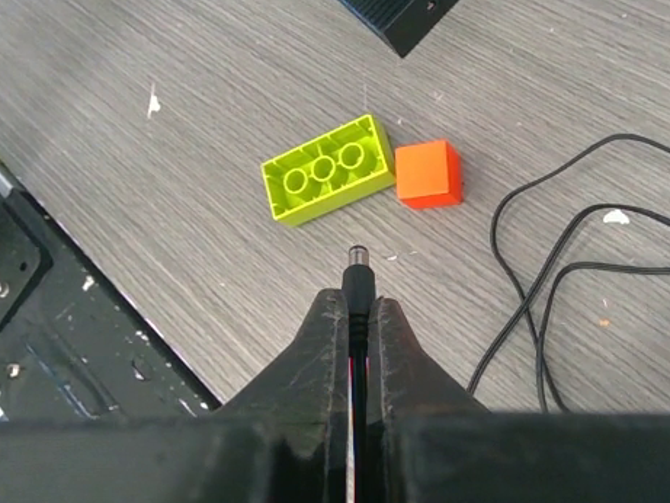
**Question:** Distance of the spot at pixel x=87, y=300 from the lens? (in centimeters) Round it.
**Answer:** 39 centimeters

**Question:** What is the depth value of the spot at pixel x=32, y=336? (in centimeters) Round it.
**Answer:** 40 centimeters

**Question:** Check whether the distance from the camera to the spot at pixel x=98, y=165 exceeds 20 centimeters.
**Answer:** Yes

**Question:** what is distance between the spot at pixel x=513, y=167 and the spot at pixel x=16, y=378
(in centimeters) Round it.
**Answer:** 32 centimeters

